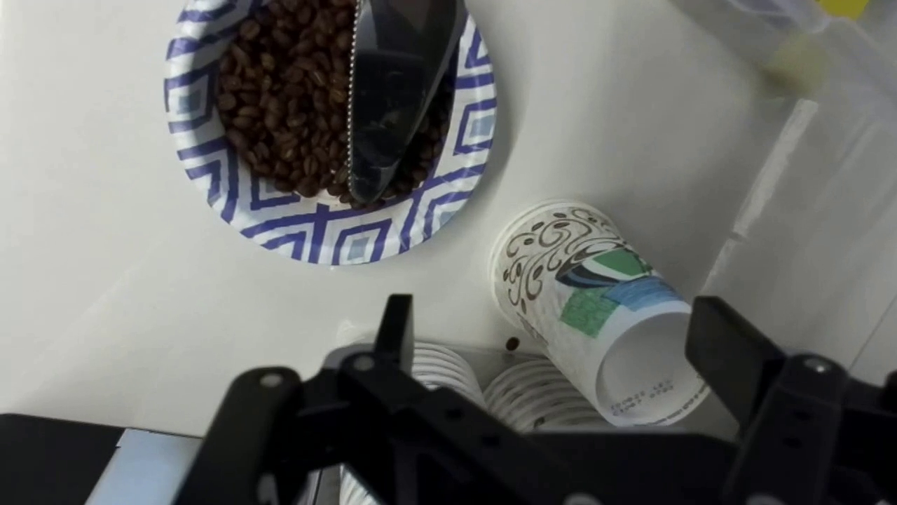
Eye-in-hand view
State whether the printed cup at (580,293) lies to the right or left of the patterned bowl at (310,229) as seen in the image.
right
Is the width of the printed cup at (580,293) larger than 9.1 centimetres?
No
